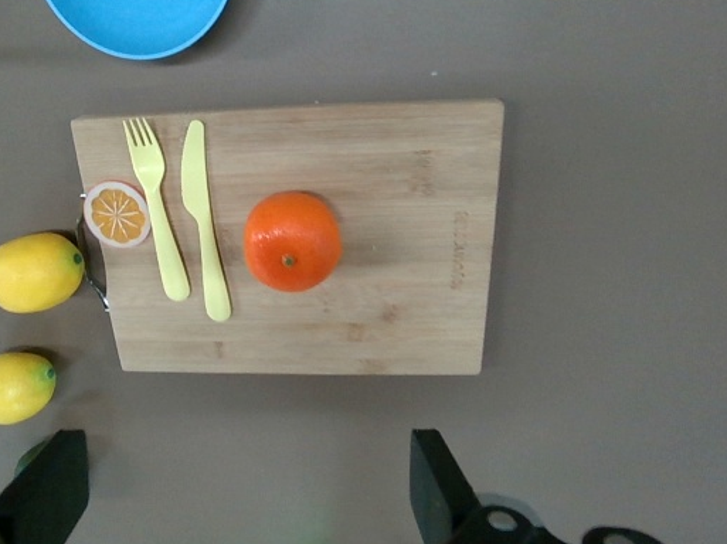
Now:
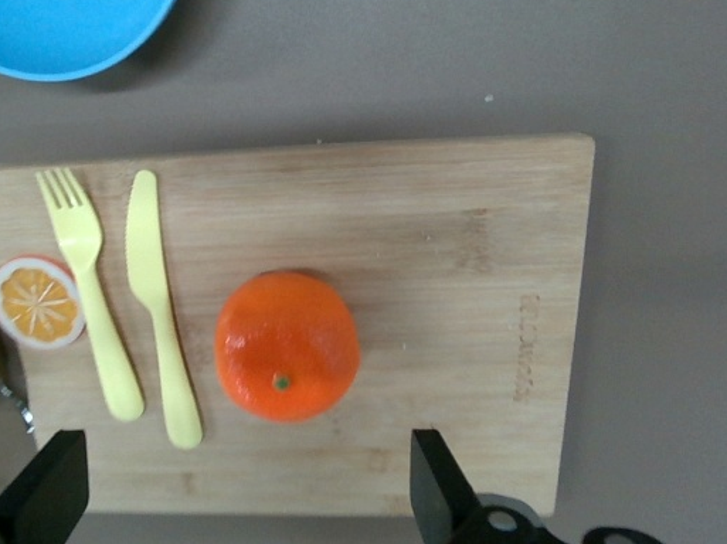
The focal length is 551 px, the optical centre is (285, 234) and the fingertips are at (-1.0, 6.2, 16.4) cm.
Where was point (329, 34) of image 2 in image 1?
[324, 27]
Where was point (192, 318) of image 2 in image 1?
[225, 226]
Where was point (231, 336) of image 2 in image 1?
[255, 231]
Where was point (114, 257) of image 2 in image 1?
[172, 181]
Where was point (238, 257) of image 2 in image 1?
[260, 182]
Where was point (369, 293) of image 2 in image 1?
[349, 209]
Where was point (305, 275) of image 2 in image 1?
[305, 194]
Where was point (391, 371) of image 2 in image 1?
[365, 266]
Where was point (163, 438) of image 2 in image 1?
[202, 315]
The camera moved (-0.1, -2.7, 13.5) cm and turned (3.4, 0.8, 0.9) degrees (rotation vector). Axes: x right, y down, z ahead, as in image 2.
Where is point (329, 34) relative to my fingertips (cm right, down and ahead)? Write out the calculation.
Match in image 1: (324, 27)
Lens distortion: small
With the camera's turn undone = (324, 27) rotated by (-3.4, -0.8, -0.9) degrees = (313, 63)
Shift in y = 63 - 34 = 29 px
Pixels from centre = 63 - 234 = -171 px
Depth = (focal length * move down - pixels from centre * move ahead) / shift = (551 * (-2.7) - (-171) * 13.5) / 29 = (-1487.7 - (-2308.5)) / 29 = 820.8 / 29 = 28.3 cm
Right of the camera = (x - centre x) * depth / focal length = (329 - 285) * 28.3 / 551 = 2.3 cm
Down from the camera = (y - centre y) * depth / focal length = (34 - 234) * 28.3 / 551 = -10.3 cm
From the fingertips = (right, down, depth) - fingertips = (2.3, -10.3, 28.3) - (-1.0, 6.2, 16.4) = (3.3, -16.5, 11.9) cm
If I closed now, would that point be between the fingertips? no
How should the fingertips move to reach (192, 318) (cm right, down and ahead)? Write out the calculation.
Match in image 1: (225, 226)
Lens distortion: small
With the camera's turn undone = (225, 226) rotated by (-3.4, -0.8, -0.9) degrees = (217, 260)
Shift in y = 260 - 318 = -58 px
Pixels from centre = 260 - 234 = 26 px
Depth = (focal length * move down - pixels from centre * move ahead) / shift = (551 * (-2.7) - 26 * 13.5) / (-58) = (-1487.7 - 351) / (-58) = -1838.7 / (-58) = 31.7 cm
Right of the camera = (x - centre x) * depth / focal length = (192 - 285) * 31.7 / 551 = -5.4 cm
Down from the camera = (y - centre y) * depth / focal length = (318 - 234) * 31.7 / 551 = 4.8 cm
From the fingertips = (right, down, depth) - fingertips = (-5.4, 4.8, 31.7) - (-1.0, 6.2, 16.4) = (-4.4, -1.4, 15.3) cm
If I closed now, would that point be between the fingertips? no
